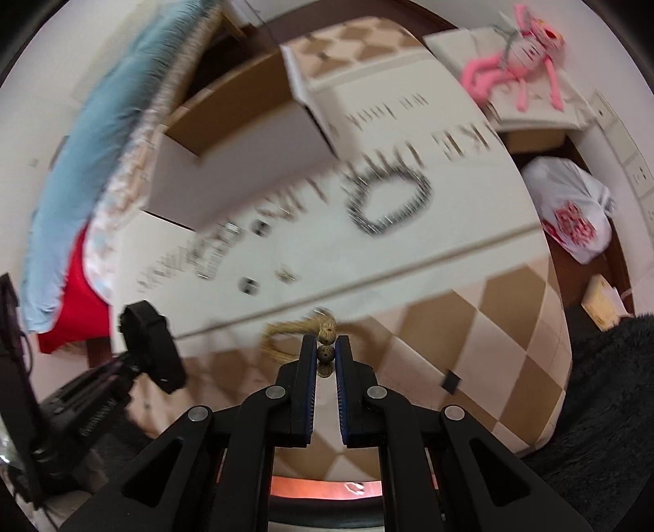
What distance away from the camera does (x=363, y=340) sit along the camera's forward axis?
0.173 metres

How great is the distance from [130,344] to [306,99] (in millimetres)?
232

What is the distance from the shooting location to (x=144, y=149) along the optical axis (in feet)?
1.241

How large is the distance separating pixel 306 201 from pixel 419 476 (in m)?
0.202

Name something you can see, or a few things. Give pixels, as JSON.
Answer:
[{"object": "wooden bead strand", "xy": [327, 327]}]

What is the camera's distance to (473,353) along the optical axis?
144 mm

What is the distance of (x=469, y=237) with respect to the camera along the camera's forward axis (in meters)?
0.156

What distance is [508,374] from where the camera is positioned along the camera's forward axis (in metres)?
0.131

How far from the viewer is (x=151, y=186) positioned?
0.200 meters

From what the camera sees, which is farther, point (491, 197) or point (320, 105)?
point (320, 105)

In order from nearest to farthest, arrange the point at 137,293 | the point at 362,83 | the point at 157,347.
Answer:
the point at 157,347 < the point at 362,83 < the point at 137,293

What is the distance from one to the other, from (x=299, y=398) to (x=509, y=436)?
0.169 m

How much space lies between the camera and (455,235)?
0.160 m

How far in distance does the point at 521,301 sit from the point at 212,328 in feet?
0.861

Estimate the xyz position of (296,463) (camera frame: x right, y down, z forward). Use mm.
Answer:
(-24, 159, 173)

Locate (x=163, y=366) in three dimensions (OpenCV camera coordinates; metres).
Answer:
(-0.111, 0.061, 0.139)

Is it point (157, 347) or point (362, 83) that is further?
point (362, 83)

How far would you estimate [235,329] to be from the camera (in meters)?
0.213
